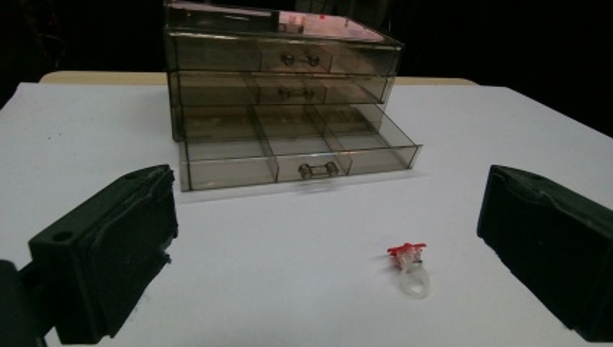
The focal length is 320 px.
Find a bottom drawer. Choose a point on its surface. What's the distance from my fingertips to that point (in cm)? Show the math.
Where the fingertips would meet: at (334, 179), depth ≈ 11.2 cm
Bottom drawer: at (273, 143), depth ≈ 32.9 cm
Ahead = object depth - fingertip depth = 32.9 - 11.2 = 21.7 cm
Right of the fingertips ≈ -4.4 cm
Down from the fingertips ≈ -3.3 cm
Distance = sqrt(ahead^2 + right^2 + down^2) = sqrt(21.7^2 + (-4.4)^2 + (-3.3)^2) = 22.4 cm
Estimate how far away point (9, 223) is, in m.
0.202
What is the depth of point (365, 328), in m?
0.185
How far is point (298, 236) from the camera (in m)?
0.234
